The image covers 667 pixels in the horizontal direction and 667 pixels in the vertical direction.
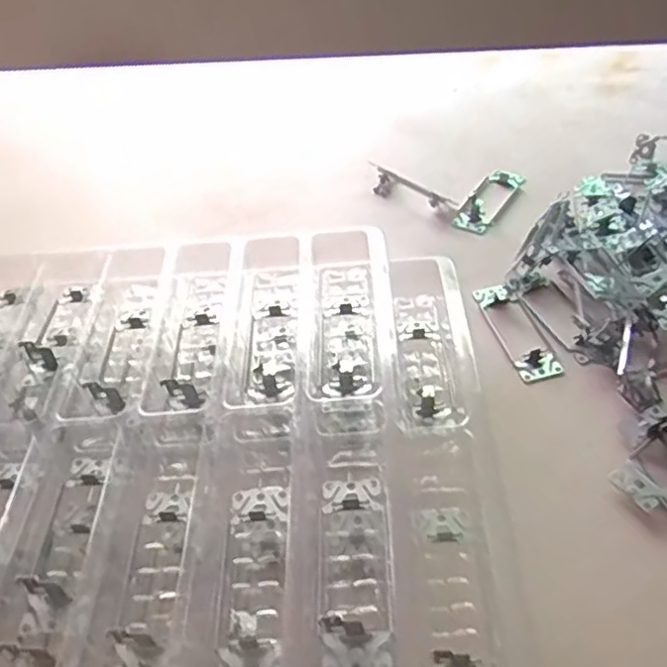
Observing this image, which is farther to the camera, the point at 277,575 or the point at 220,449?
the point at 220,449

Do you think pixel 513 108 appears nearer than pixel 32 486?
No

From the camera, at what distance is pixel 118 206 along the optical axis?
732 mm

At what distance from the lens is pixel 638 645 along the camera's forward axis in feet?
1.197

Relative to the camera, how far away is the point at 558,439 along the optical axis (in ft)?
1.470

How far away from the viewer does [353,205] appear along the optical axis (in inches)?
26.43

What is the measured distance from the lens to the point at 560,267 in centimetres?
56.1

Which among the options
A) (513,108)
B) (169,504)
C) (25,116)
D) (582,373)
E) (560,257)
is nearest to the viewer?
(169,504)

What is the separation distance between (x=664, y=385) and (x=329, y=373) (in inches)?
9.83

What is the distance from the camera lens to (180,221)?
689 millimetres

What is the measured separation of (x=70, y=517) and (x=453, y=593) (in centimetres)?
22.2

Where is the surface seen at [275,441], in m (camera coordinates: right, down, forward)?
(-0.036, 0.067, 0.407)

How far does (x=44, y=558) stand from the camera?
369 millimetres

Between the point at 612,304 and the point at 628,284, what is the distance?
0.028 meters

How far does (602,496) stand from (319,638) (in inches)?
8.32

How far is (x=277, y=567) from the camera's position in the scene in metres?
0.348

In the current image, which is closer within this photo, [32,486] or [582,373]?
[32,486]

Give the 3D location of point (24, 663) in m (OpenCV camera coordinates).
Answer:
(-0.154, 0.164, 0.329)

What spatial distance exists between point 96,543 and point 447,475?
0.691 feet

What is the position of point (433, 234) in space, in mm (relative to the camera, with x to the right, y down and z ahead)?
(96, -95, 632)

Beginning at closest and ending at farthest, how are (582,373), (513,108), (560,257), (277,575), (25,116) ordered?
(277,575) < (582,373) < (560,257) < (513,108) < (25,116)

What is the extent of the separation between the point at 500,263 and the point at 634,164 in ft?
0.652

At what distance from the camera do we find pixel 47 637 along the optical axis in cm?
33.7
